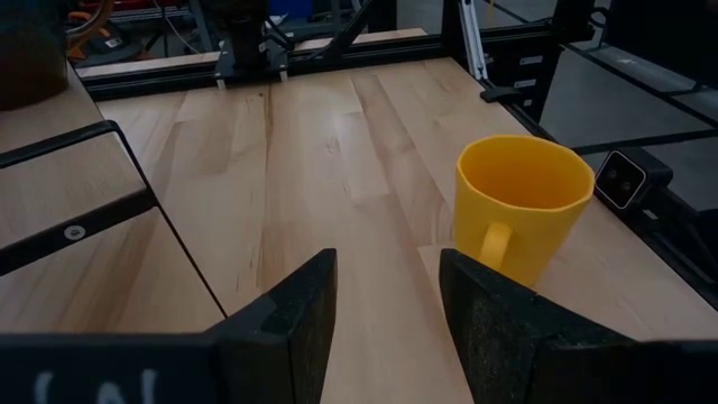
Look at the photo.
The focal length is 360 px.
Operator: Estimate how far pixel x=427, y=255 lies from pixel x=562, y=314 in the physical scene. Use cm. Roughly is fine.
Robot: 25 cm
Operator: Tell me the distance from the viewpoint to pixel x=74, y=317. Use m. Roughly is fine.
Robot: 0.29 m
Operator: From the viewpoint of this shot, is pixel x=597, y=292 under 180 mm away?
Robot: no
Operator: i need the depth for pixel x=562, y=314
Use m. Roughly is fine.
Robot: 0.07 m
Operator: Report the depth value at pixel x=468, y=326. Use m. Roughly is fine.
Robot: 0.09 m
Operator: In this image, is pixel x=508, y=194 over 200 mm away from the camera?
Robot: yes
